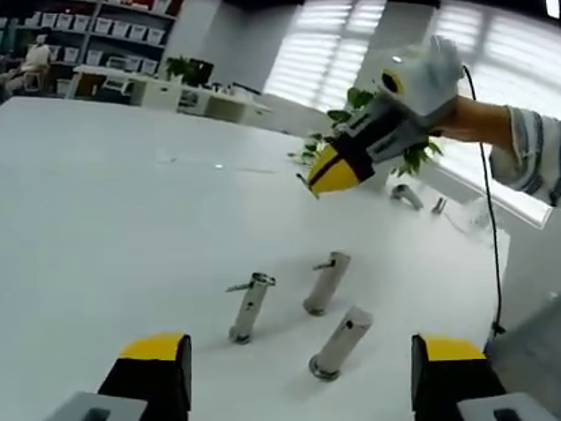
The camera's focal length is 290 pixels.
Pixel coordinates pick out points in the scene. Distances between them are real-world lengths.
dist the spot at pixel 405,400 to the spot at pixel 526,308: 2430 mm
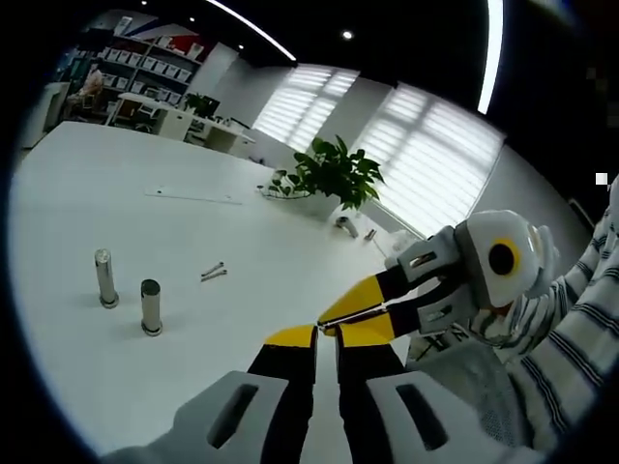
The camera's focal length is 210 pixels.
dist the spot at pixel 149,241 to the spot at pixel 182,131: 2703 mm
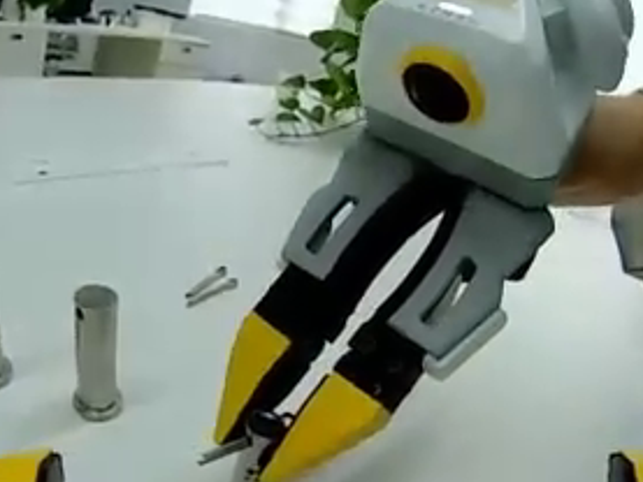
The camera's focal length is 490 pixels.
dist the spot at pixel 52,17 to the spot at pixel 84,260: 3365 mm
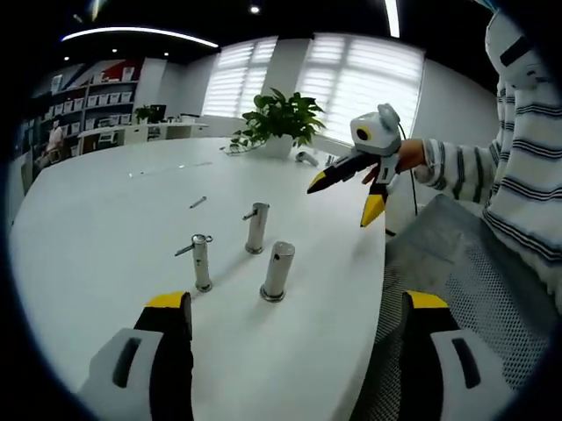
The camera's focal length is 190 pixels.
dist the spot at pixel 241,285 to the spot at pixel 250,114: 845 mm
